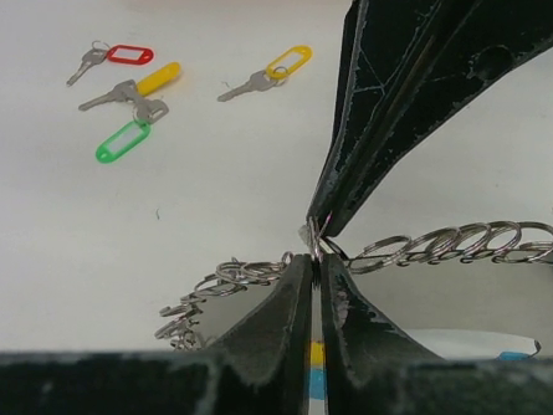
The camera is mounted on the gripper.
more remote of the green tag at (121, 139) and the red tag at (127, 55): The red tag.
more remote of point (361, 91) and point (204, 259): Point (204, 259).
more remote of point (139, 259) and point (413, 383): Point (139, 259).
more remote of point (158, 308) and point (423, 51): Point (158, 308).
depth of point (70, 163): 39.9 cm.
